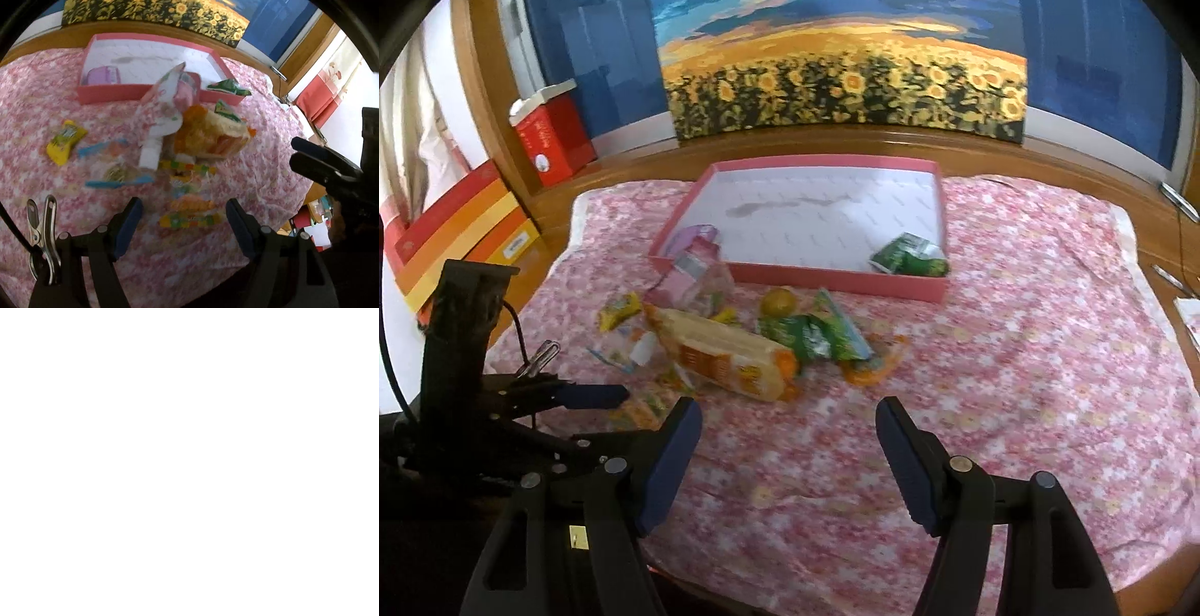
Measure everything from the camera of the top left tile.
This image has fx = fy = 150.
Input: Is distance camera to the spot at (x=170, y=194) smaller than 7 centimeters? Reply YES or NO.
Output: NO
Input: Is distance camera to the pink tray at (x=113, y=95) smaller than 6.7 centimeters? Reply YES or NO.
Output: NO
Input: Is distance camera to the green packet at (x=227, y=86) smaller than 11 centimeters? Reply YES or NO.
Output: NO
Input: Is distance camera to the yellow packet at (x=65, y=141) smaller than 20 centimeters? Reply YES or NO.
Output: YES
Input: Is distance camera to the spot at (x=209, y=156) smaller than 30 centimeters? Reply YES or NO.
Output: YES
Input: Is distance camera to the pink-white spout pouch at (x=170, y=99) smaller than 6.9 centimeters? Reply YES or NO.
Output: NO
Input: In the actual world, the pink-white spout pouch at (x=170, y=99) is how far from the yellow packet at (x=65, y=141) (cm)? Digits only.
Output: 10.2
